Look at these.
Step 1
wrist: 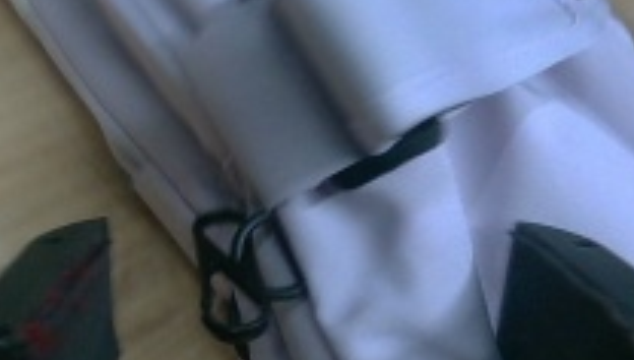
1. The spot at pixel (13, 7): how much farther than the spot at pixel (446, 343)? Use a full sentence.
The spot at pixel (13, 7) is farther from the camera than the spot at pixel (446, 343) by 5 centimeters.
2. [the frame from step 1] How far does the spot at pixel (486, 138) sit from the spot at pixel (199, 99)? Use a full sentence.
Going straight from the spot at pixel (199, 99) to the spot at pixel (486, 138) covers 5 centimeters.
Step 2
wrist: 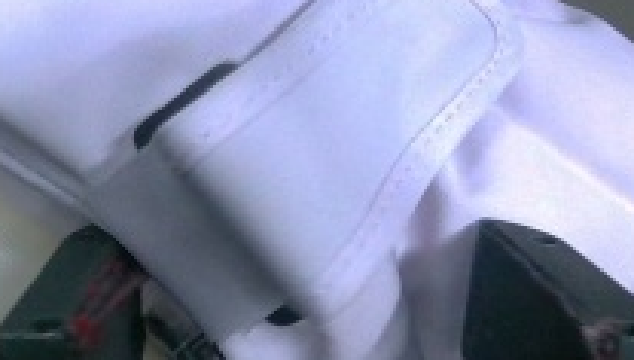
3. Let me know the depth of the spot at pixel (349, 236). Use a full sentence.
In this image, the depth of the spot at pixel (349, 236) is roughly 10 centimeters.
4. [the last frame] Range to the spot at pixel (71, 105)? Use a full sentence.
The depth at the spot at pixel (71, 105) is 10 centimeters.
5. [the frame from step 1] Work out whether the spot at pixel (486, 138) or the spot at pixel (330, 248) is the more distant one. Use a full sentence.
Out of the spot at pixel (486, 138) and the spot at pixel (330, 248), the one further from the camera is the spot at pixel (486, 138).
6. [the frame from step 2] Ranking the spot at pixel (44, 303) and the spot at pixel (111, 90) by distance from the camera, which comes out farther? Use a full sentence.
When the spot at pixel (44, 303) and the spot at pixel (111, 90) are compared by camera distance, the farther is the spot at pixel (111, 90).
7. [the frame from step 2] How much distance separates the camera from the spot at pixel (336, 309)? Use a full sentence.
The depth of the spot at pixel (336, 309) is 10 centimeters.
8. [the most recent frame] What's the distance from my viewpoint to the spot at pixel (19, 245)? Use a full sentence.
Measured from the camera, the spot at pixel (19, 245) is 15 centimeters away.
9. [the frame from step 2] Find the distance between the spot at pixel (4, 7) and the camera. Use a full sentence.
The range from the camera to the spot at pixel (4, 7) is 10 centimeters.
